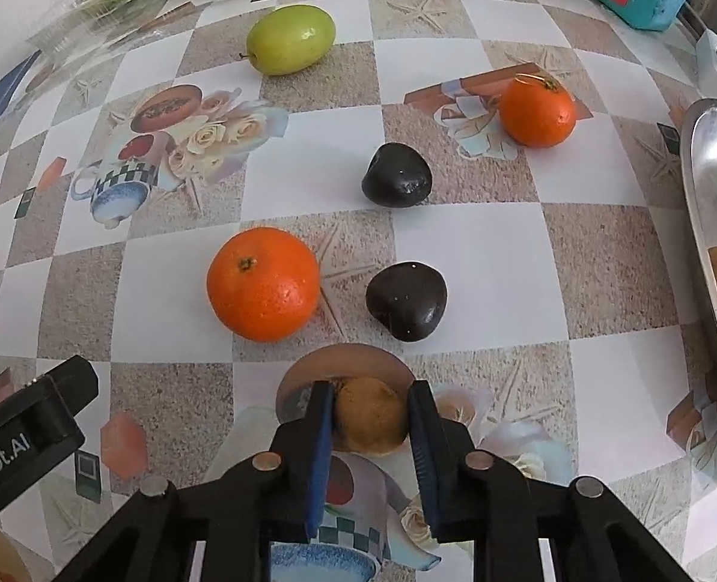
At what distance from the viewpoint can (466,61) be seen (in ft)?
0.574

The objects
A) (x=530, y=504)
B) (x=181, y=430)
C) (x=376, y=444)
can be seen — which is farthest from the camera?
(x=181, y=430)

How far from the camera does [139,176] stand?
171 mm

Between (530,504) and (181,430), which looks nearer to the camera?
(530,504)

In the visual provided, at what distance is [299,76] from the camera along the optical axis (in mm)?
182

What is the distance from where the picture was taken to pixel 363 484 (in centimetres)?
11.9

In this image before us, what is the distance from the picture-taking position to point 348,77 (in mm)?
177

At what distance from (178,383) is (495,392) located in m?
0.125

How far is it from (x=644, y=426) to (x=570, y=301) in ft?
0.214

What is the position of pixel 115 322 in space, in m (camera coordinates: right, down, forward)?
(-0.116, 0.015, 0.147)

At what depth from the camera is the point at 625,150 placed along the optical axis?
15.1 centimetres

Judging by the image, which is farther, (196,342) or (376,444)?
(196,342)

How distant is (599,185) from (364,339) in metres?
0.134

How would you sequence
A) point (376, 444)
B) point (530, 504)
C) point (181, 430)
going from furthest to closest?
point (181, 430)
point (376, 444)
point (530, 504)

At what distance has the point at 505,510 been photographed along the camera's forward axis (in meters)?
0.059

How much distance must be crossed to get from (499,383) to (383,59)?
0.586 ft

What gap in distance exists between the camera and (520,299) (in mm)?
134

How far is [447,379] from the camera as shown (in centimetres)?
12.8

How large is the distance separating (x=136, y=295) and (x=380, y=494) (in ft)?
0.445

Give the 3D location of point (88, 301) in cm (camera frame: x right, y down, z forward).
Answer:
(-13.9, 0.5, 15.3)

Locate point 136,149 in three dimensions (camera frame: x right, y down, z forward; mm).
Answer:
(-132, -84, 178)

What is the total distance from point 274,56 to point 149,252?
0.117 metres

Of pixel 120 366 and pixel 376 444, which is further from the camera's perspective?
pixel 120 366
